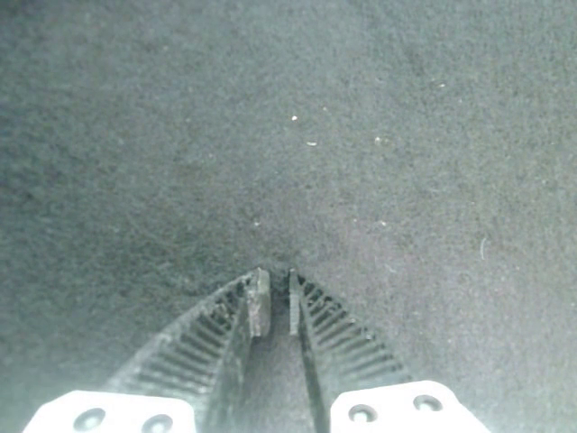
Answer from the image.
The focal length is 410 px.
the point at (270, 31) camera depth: 13.5 centimetres
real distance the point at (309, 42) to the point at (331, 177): 4.6 centimetres
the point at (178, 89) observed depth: 13.2 centimetres
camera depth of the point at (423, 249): 13.9 centimetres
